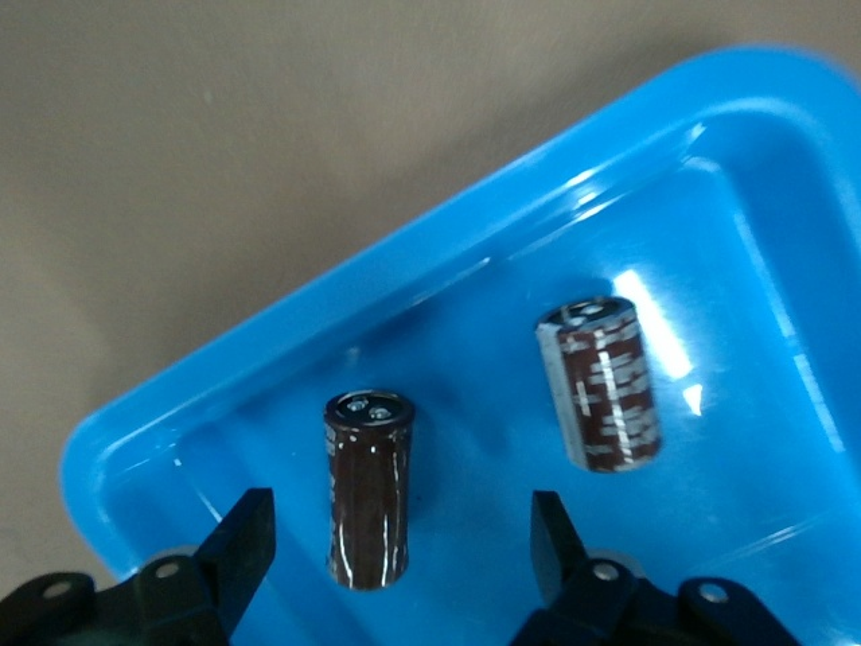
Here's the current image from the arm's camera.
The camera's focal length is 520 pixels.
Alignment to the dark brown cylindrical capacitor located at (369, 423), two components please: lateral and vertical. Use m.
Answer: Just 0.010 m to the left and 0.034 m up.
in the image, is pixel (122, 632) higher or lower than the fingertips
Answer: Pixel (122, 632) is lower in the image.
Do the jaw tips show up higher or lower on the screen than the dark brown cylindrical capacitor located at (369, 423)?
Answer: In the image, the jaw tips appear lower than the dark brown cylindrical capacitor located at (369, 423).
